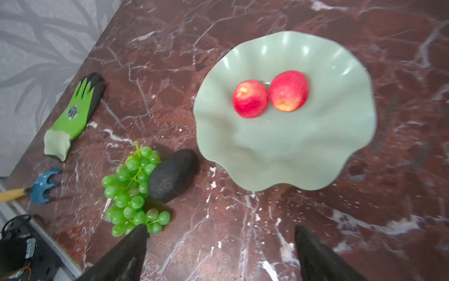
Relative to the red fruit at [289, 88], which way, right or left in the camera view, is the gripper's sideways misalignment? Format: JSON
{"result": "left"}

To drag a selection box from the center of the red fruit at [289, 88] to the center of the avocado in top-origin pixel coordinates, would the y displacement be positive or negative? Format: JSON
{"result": "positive"}

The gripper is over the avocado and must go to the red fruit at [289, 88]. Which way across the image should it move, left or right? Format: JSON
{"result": "right"}

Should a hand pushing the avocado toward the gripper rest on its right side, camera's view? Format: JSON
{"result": "no"}

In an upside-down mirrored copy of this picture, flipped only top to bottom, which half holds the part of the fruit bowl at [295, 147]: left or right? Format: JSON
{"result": "right"}

